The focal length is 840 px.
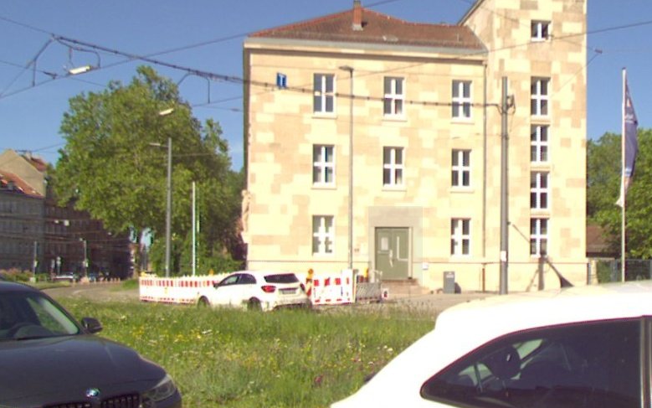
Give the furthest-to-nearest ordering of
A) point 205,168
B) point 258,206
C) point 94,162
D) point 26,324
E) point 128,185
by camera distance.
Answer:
point 205,168, point 94,162, point 128,185, point 258,206, point 26,324

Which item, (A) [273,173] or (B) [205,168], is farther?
(B) [205,168]

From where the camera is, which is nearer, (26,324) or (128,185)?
(26,324)

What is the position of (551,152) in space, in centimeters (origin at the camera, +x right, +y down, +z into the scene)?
(1155, -258, 4224)

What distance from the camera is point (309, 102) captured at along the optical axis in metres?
42.7

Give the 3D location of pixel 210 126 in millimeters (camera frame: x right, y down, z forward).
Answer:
(-9508, -6242, 71097)

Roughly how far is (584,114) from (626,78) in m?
18.8

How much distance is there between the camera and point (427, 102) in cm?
4333

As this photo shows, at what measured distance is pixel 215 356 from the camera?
11.4m

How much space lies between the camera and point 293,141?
139ft

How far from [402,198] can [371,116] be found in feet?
14.5

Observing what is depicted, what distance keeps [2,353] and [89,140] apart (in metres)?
62.7

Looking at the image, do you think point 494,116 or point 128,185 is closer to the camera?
point 494,116

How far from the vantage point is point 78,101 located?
7005cm

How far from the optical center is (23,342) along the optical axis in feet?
21.0

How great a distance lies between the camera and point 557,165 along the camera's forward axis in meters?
42.2

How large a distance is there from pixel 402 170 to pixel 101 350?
122 feet

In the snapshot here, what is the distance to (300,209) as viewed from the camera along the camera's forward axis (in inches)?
1661

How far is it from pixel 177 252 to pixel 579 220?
24.1 m

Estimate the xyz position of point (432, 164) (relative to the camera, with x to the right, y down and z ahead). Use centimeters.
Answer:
(551, -194, 4302)

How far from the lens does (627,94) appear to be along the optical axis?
79.6 feet

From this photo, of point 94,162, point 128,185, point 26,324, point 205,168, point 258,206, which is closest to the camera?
point 26,324

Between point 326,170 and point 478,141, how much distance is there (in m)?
8.07
